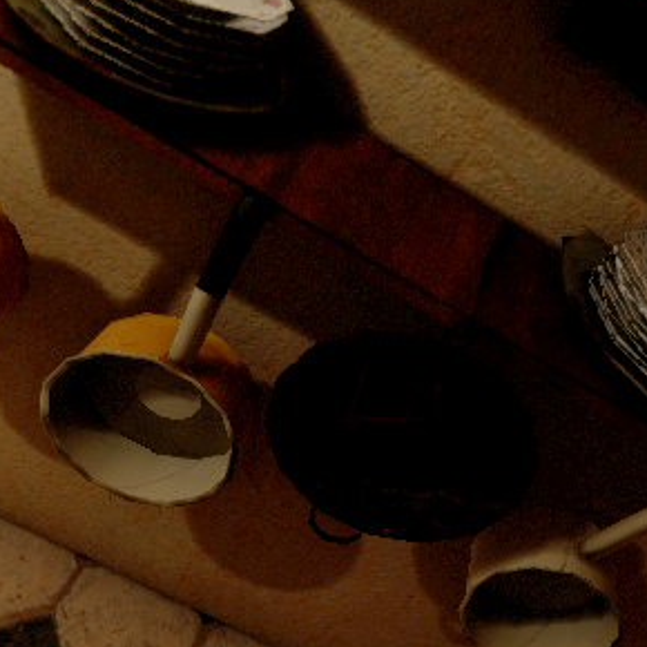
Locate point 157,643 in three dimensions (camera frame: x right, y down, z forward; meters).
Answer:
(-0.30, 0.62, 1.64)

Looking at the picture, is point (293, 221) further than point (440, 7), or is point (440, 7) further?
point (440, 7)

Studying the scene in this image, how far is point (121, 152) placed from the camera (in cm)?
111

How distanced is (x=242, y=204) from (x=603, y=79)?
1.58ft

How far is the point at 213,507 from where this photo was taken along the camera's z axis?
1510mm

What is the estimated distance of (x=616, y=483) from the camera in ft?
3.94

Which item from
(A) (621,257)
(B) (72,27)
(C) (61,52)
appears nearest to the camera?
(C) (61,52)

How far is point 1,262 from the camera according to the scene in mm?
1025

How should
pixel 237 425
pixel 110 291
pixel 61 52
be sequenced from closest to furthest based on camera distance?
pixel 61 52
pixel 237 425
pixel 110 291

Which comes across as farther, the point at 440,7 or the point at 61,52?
the point at 440,7

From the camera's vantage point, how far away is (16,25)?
781 mm

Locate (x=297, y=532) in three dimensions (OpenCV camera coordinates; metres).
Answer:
(-0.03, 0.39, 1.49)

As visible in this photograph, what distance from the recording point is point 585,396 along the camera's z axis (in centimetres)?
78

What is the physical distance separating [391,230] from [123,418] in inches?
22.5

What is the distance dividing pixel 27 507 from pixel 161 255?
2.37 ft

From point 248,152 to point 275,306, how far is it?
1.37 ft

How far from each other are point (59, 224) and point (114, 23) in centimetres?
50

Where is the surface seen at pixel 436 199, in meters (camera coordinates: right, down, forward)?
(0.15, -0.17, 0.93)

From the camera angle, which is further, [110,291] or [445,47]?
[110,291]

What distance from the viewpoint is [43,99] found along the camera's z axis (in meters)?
1.10

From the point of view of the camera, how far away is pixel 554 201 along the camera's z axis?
95 cm

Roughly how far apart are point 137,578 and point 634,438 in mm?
1089

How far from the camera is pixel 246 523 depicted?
151 cm
